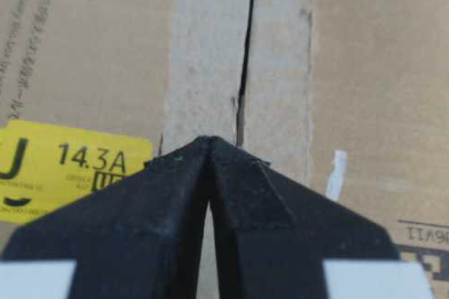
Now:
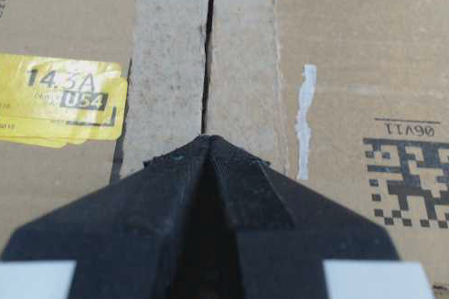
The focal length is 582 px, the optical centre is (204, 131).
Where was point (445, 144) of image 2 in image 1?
out of view
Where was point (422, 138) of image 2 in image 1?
[441, 246]
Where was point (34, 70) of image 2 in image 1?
[65, 145]
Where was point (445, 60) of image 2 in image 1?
out of view
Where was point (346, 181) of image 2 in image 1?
hidden
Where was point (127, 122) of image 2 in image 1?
hidden
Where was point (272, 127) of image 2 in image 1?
hidden
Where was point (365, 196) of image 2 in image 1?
out of view
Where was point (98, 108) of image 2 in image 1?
hidden
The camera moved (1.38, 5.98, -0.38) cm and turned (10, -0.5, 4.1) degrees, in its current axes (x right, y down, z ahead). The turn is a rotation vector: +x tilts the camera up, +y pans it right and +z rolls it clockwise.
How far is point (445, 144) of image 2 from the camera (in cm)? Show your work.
Match in image 1: out of view, so can't triangulate
Depth: about 18.4 cm
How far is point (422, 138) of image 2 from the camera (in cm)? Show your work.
Match in image 1: (441, 246)
Lens distortion: small
Without the rotation = (441, 246) rotated by (-10, 0.5, -4.1) degrees = (471, 338)
Disparity in y = 338 - 138 = 200 px
Pixels from centre = 338 - 131 = 207 px
Depth = (focal length * move down - pixels from centre * move ahead) / disparity = (582 * 5.98 - 207 * (-0.38)) / 200 = (3480.36 - (-78.66)) / 200 = 3559.02 / 200 = 17.8 cm
